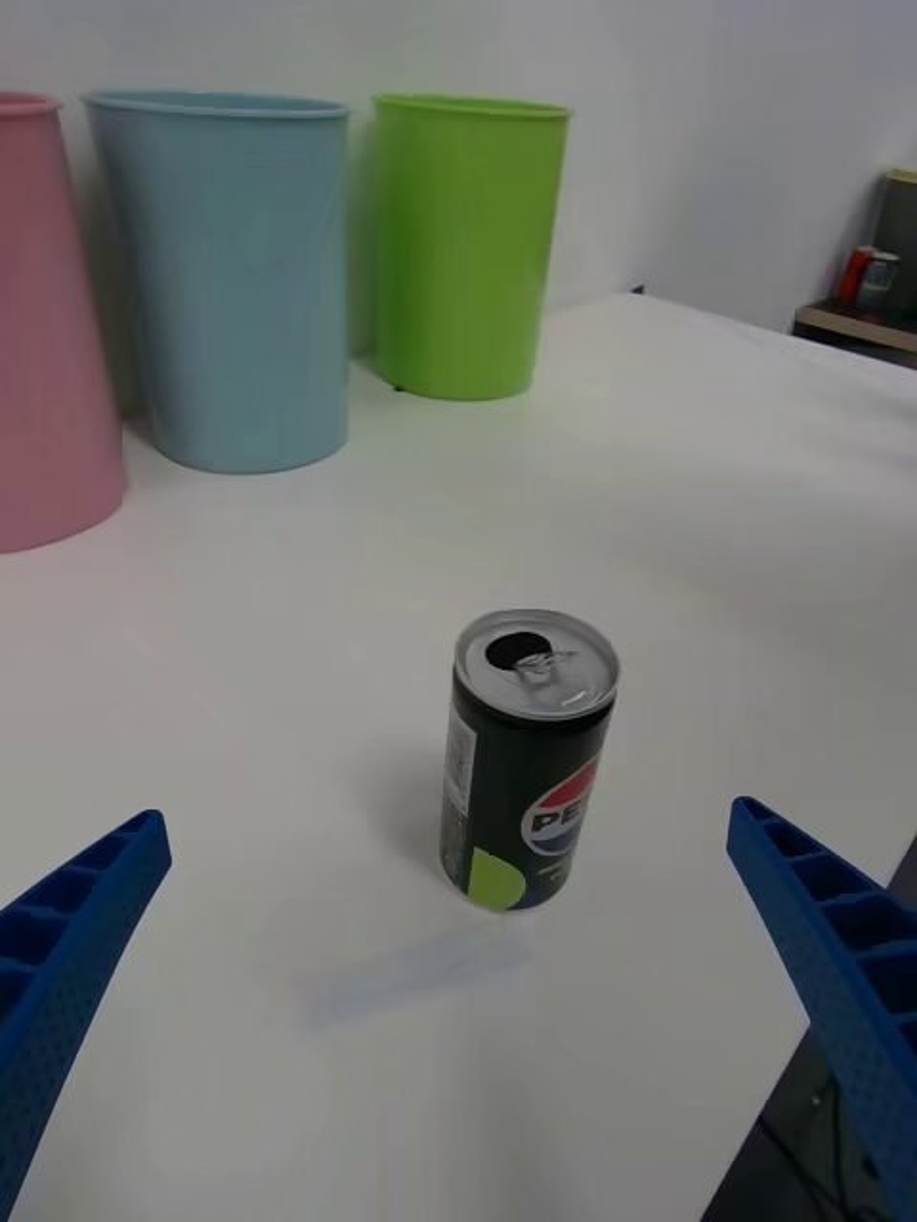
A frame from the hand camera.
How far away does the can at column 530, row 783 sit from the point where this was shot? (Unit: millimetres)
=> 234
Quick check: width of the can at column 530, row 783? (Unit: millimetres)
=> 50
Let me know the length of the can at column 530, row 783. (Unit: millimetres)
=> 110
